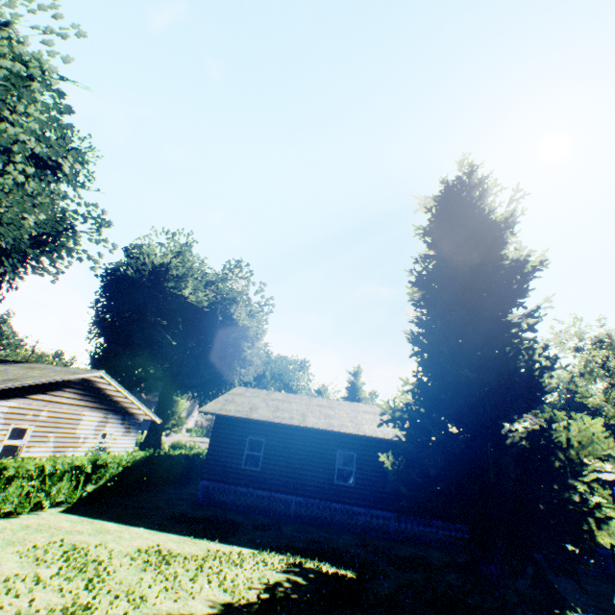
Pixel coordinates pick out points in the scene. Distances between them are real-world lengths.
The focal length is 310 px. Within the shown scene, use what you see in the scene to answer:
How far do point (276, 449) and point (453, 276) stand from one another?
42.3ft

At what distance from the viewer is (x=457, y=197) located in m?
16.8

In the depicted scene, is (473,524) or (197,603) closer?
(197,603)

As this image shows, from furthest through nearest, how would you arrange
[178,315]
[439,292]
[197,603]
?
1. [178,315]
2. [439,292]
3. [197,603]

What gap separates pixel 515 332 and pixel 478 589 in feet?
30.9

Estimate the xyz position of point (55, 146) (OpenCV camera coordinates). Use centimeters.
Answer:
(-1121, -715, 1366)

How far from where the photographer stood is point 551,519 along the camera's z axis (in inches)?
445

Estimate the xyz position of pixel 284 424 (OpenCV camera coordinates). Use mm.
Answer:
(-1189, 6146, 16188)

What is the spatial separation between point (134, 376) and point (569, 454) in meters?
38.5

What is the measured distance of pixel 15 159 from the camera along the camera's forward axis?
10.3m

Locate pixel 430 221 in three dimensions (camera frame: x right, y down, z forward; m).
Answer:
(6.65, -4.63, 16.56)

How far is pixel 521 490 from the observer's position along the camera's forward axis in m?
10.4

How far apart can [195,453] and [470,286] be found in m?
21.2

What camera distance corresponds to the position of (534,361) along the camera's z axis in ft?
38.5

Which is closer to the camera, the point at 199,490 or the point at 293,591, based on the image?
the point at 293,591

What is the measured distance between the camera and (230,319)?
34125mm

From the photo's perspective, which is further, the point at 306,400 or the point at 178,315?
the point at 178,315

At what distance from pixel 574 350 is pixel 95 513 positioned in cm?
4280

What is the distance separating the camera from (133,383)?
34.1 metres

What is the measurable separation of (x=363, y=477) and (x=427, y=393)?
6228 millimetres

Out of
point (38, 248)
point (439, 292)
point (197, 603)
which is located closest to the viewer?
point (197, 603)

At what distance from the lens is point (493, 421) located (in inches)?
483

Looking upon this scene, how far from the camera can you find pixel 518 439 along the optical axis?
13.8 meters
